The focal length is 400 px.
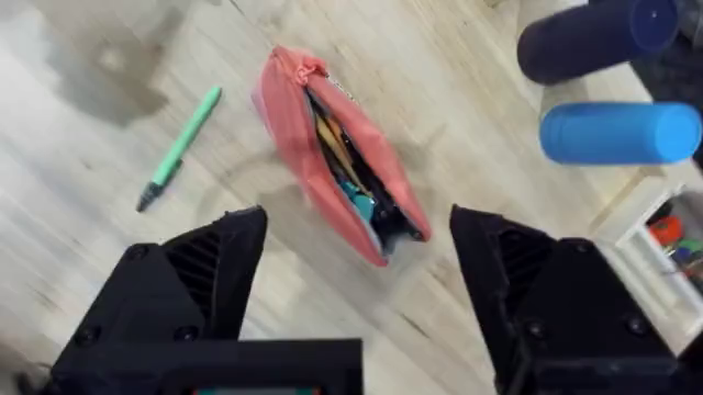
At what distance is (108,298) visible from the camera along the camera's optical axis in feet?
0.398

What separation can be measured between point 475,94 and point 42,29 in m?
0.433

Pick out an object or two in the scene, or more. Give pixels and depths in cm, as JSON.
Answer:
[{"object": "blue cylinder", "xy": [615, 131], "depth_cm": 38.7}, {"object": "dark cylinder", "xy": [594, 40], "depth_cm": 37.4}, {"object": "bag", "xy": [342, 165], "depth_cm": 40.7}]

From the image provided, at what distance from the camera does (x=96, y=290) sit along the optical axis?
406mm

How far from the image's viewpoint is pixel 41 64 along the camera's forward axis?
0.367 m

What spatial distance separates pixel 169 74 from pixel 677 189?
0.579 meters

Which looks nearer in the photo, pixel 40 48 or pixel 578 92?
pixel 40 48

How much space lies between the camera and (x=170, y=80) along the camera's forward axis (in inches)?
15.43

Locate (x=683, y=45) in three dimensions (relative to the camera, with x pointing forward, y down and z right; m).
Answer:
(1.521, -0.557, 1.240)

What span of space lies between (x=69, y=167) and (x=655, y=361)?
45.5 cm

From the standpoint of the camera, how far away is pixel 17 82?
14.38 inches

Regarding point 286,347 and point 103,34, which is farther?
point 103,34

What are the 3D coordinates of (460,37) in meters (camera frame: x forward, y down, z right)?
(0.448, -0.172, 0.116)

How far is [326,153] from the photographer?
0.399 metres

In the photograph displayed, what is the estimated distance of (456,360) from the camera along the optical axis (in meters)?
0.502

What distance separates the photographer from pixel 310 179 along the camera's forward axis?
14.00 inches

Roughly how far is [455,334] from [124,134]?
0.431 metres

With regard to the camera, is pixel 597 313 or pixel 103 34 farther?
pixel 103 34
